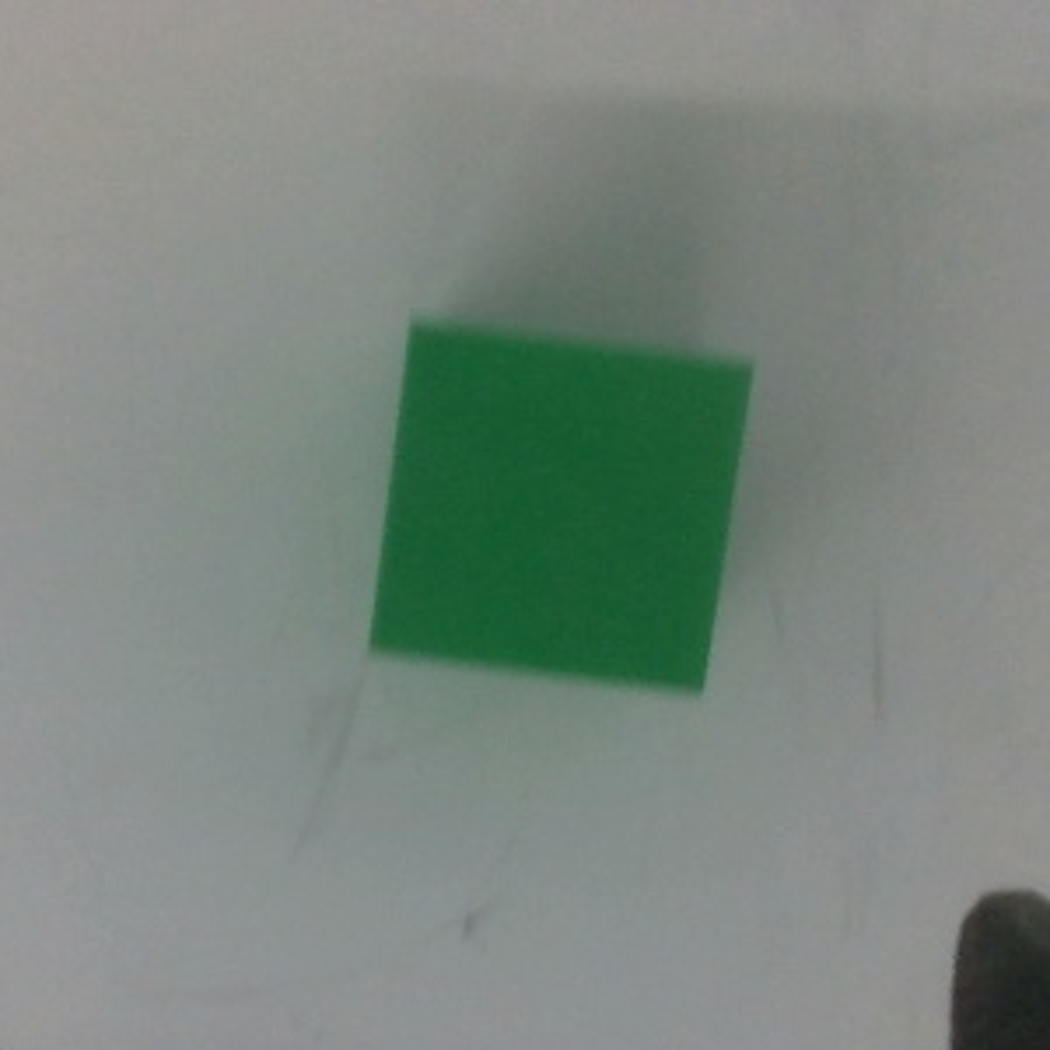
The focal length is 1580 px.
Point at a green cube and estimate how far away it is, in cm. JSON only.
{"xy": [568, 439], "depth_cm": 22.9}
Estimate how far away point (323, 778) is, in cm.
28.1
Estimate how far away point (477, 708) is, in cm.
27.9
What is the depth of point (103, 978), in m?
0.285
